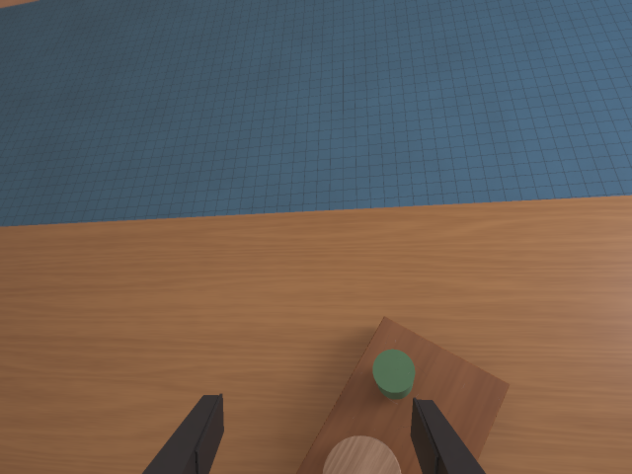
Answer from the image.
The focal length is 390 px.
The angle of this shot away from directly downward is 29 deg.
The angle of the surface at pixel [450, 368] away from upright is 90 deg.
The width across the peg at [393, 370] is 1.8 cm.
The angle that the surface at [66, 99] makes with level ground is 0 deg.
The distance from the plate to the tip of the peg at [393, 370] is 3.3 cm.
